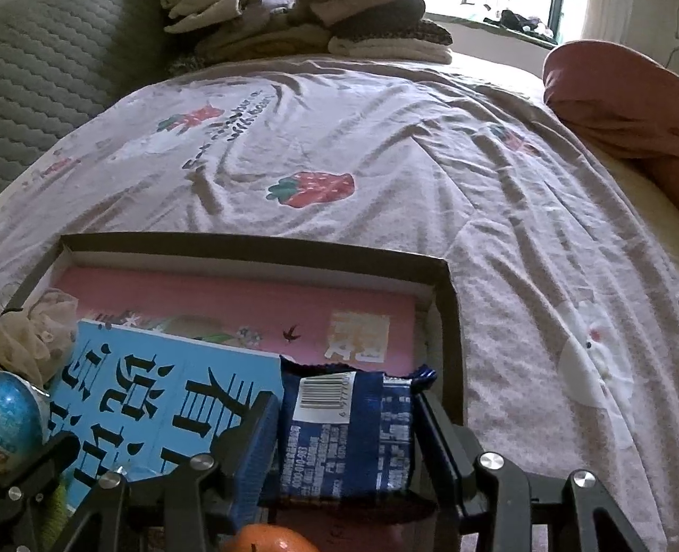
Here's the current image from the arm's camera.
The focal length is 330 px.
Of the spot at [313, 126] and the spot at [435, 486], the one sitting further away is the spot at [313, 126].
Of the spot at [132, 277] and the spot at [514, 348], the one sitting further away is the spot at [132, 277].
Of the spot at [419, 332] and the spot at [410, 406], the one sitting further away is the spot at [419, 332].
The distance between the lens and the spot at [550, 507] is 5.3cm.
